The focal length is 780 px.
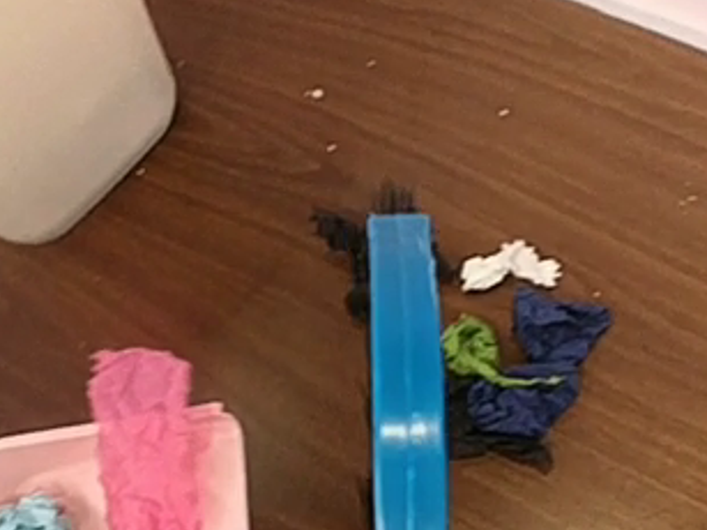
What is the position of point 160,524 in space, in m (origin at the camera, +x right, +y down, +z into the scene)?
(-0.058, 0.076, 0.219)

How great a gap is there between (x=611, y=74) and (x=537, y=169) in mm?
107

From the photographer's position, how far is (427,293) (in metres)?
0.091

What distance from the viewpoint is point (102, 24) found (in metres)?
0.463

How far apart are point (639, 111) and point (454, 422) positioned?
267mm

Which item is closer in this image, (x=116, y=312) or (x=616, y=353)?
(x=616, y=353)

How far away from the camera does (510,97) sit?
1.798ft

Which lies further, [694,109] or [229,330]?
[694,109]

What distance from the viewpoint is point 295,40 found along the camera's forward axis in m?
0.612

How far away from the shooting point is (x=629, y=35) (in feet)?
1.854

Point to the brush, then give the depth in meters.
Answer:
(404, 503), 0.078 meters

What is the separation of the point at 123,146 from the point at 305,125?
0.132m

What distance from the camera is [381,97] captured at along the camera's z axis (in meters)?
0.565

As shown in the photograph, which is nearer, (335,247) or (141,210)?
(335,247)

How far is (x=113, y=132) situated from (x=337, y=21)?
205 mm

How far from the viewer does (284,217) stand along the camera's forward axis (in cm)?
52.4

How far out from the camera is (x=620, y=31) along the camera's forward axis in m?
0.570

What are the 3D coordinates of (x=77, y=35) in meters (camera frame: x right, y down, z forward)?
(-0.170, -0.144, 0.451)
